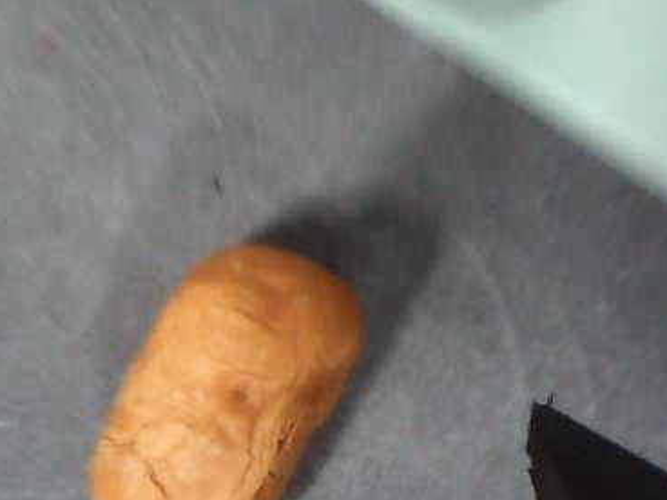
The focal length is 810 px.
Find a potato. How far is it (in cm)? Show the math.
Pixel: (225, 433)
Edge pixels: (133, 362), (300, 457)
Size in pixels = √((300 - 133)² + (457 - 362)²) = 192 px
Physical size ≈ 4.6 cm
Depth = focal length · physical size / size in pixels = 810 · 4.6 / 192 = 19.4 cm
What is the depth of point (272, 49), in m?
0.229
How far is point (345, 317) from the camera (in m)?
0.196
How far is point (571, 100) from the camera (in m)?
0.171
